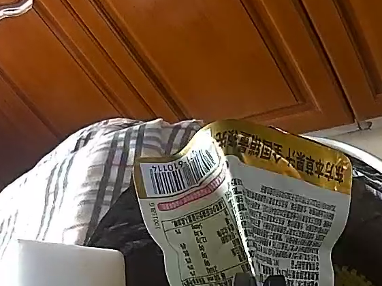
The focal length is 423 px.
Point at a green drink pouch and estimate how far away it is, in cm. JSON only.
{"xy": [244, 213], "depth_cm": 13.4}
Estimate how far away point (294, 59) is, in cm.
80.2
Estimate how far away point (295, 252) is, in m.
0.137
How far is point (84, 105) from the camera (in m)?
1.032
